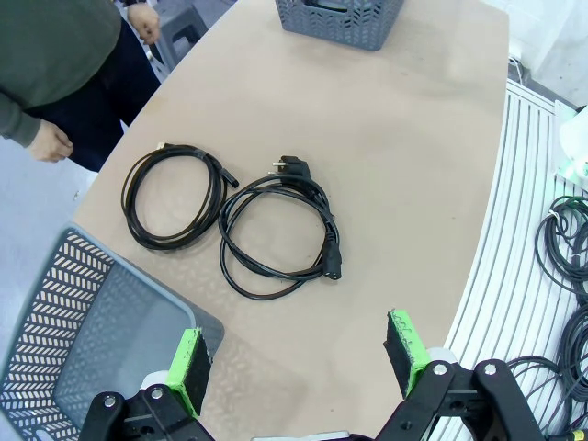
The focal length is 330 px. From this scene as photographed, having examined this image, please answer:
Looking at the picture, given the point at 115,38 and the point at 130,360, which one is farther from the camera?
the point at 115,38

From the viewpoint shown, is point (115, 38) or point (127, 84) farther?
point (127, 84)

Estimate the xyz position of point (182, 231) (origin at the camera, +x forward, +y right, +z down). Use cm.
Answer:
(43.0, -14.1, 0.6)

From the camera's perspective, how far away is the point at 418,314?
397 mm

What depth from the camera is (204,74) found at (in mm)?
546

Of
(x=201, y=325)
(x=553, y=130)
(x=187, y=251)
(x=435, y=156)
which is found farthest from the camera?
(x=553, y=130)

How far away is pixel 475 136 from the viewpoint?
0.489 m

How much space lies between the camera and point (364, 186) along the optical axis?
0.462 m

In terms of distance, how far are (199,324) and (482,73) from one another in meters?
0.670

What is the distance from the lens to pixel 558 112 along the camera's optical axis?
2.171ft

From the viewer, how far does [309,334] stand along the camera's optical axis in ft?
1.298

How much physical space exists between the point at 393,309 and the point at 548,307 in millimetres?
410

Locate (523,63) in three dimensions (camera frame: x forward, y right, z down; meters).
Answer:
(0.901, 0.866, -0.603)

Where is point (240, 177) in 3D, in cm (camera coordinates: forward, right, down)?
(47.1, -6.9, -7.2)

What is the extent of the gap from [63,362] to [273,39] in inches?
26.26

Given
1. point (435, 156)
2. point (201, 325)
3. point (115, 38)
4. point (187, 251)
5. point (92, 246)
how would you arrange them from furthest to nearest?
1. point (115, 38)
2. point (435, 156)
3. point (187, 251)
4. point (92, 246)
5. point (201, 325)

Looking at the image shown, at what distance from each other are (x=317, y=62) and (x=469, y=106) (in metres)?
0.288

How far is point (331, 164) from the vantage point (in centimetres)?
47.4

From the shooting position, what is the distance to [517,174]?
2.018 feet

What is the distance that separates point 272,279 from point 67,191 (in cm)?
140.5

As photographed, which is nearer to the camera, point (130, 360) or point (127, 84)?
point (130, 360)

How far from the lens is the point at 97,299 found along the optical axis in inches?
16.41

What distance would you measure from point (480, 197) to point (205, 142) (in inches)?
17.02
